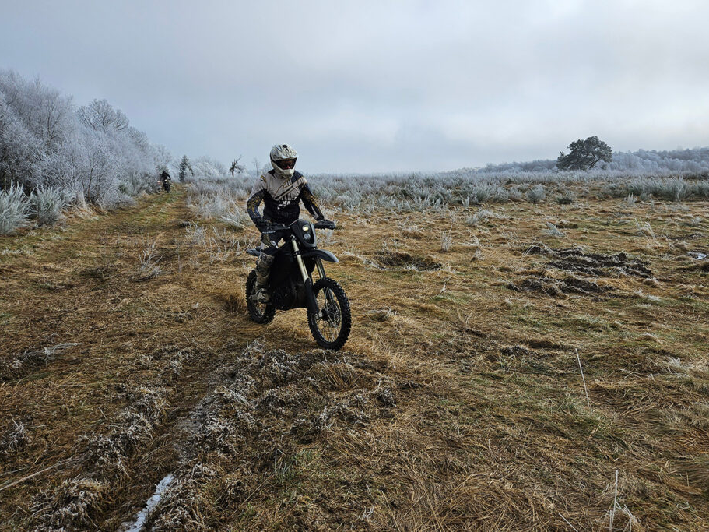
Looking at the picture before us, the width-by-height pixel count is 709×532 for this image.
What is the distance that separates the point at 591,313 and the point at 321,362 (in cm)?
331

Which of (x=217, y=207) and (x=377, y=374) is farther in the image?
(x=217, y=207)

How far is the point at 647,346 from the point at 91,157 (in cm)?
1741

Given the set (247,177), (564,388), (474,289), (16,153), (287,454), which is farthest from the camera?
(247,177)

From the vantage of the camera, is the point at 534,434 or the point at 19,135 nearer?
the point at 534,434

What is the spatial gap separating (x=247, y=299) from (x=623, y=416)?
375 cm

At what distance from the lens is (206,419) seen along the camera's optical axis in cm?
250

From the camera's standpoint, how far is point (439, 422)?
2408 mm

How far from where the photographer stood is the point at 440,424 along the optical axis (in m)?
2.39

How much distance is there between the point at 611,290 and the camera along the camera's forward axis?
4.97 meters

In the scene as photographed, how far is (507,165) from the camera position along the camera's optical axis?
5838cm

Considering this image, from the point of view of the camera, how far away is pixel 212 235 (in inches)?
375

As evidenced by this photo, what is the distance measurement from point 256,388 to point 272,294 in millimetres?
1288

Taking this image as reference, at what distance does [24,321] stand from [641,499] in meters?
5.80

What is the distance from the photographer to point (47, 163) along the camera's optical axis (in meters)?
12.1

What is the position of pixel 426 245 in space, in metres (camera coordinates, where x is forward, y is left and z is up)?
(8.34, -1.68, 0.47)

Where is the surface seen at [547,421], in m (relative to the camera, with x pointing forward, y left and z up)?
(2.39, -1.29, -1.03)

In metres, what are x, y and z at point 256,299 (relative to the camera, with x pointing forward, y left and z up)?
(4.04, 1.08, -0.37)

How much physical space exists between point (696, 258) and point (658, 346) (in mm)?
4528

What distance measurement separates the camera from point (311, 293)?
3.52 metres

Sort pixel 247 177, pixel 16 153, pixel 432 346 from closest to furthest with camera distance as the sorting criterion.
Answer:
pixel 432 346 < pixel 16 153 < pixel 247 177

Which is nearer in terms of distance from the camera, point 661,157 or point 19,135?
point 19,135

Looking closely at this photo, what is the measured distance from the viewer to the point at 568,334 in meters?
3.72
